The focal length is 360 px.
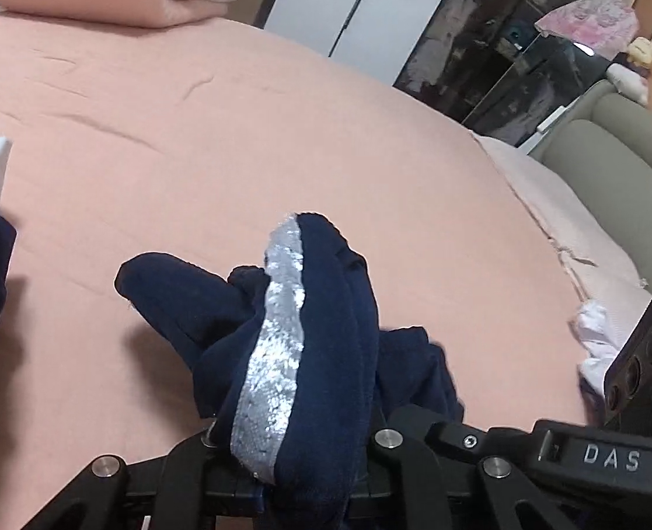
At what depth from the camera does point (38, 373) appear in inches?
5.40

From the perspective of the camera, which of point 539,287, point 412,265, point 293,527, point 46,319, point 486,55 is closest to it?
point 293,527

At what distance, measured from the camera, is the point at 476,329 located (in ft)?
1.11

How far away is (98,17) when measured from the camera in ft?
1.63

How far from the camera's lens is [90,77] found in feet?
1.19

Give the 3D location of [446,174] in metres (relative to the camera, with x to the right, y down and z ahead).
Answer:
(0.231, -0.173, 0.648)

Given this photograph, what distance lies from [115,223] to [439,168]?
58.5cm

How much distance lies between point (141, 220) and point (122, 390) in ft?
0.45

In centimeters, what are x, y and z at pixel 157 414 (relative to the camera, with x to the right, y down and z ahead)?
(-8.5, 7.6, 15.8)

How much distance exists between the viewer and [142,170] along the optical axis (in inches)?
11.30

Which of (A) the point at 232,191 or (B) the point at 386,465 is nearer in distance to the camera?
(B) the point at 386,465

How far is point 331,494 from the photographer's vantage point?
67 millimetres

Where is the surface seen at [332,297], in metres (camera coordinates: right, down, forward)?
(0.002, 0.009, 0.100)

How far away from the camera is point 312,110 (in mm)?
570

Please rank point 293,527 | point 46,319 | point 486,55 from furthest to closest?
point 486,55 → point 46,319 → point 293,527

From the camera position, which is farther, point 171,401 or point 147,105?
point 147,105

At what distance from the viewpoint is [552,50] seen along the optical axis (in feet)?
5.25

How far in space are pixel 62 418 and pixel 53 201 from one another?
17.4cm

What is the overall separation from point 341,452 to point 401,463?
1.4 centimetres

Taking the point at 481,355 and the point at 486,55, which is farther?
the point at 486,55

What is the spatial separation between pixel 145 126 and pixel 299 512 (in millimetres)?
389

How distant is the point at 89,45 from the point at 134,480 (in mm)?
665

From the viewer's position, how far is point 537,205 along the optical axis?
0.82 metres
